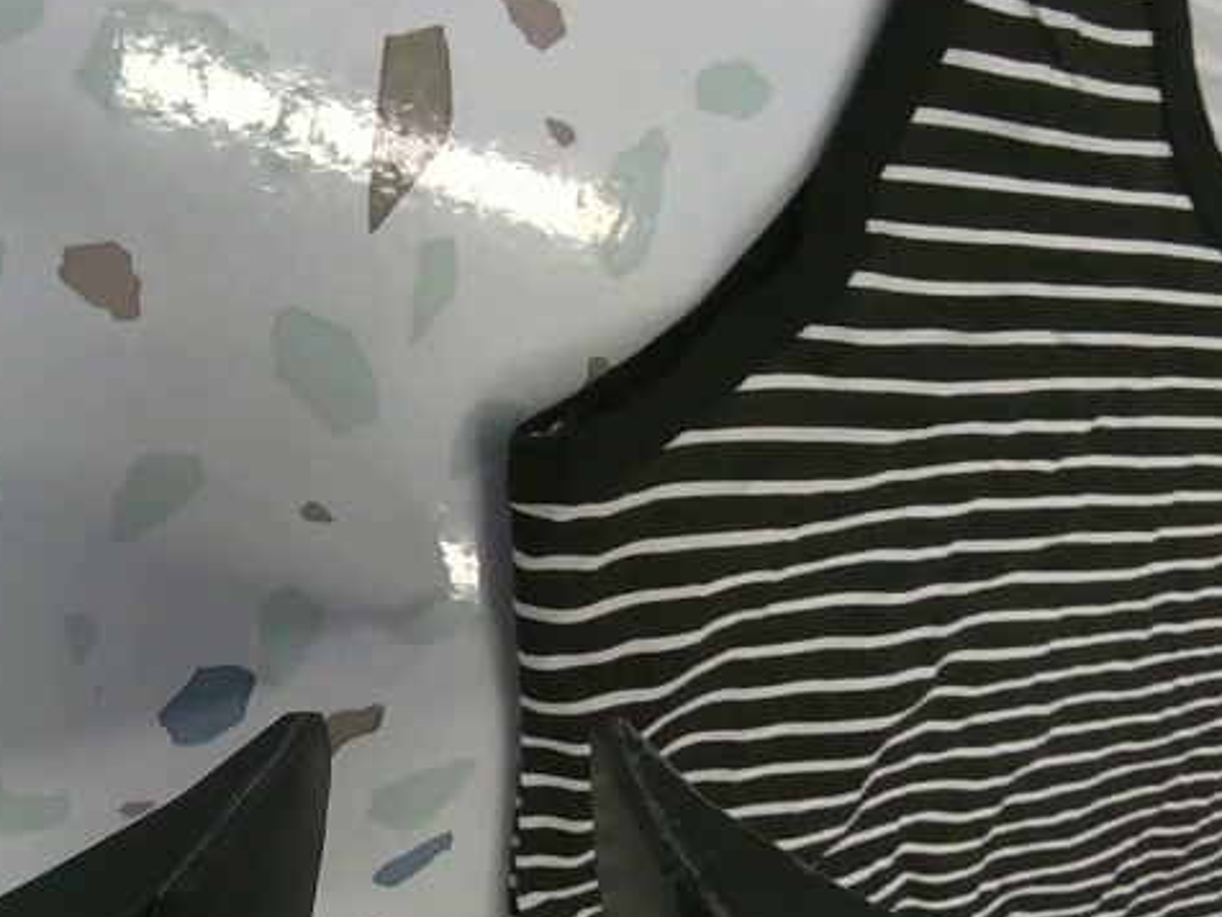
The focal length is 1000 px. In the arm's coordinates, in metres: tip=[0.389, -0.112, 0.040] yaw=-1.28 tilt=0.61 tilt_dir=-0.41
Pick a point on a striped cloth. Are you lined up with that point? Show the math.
Striped cloth: pixel (933, 550)
Going straight down, the gripper lands at: (400, 664)
Error right in the picture ≈ 0.118 m
Error up in the picture ≈ 0.003 m
Picture right, in the arm's axes = (cos(yaw), sin(yaw)) = (cos(-1.28), sin(-1.28)) = (0.287, -0.958)
Picture up, in the arm's axes = (-sin(yaw), cos(yaw)) = (0.958, 0.287)
Move = error right · picture right + error up · picture up = 0.118 · (0.287, -0.958) + 0.003 · (0.958, 0.287) = (0.037, -0.112) m
New position = tip + move = (0.389, -0.112) + (0.037, -0.112) = (0.426, -0.224) m
Distance to move = √(0.037² + (-0.112)²) = 0.118 m
Lined up (within 0.02 m)? 0.118 ≥ 0.02, so no
